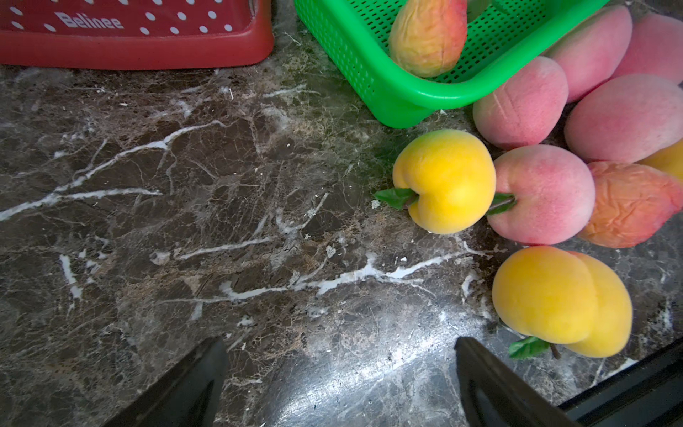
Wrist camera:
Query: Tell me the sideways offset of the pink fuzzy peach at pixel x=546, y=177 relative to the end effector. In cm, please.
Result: Just about 16 cm right.
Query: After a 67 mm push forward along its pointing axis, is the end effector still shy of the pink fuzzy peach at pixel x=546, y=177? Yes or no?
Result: yes
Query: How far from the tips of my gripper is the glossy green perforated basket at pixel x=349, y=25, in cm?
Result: That's about 18 cm.
